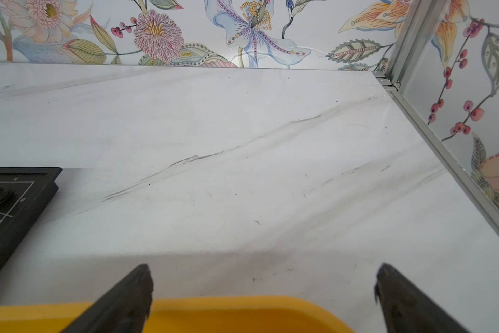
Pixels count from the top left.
- Find the gripper displacement, left-right and up-down in the camera view, that aligns it with the yellow tray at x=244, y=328. Answer in cm. No need to be exact. Answer in JSON. Count left and up as positive.
- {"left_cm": 1, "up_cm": -4}
- Work out how far the yellow tray is from the camera's viewpoint. Answer in cm. No need to be exact. Answer in JSON.
- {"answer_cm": 11}
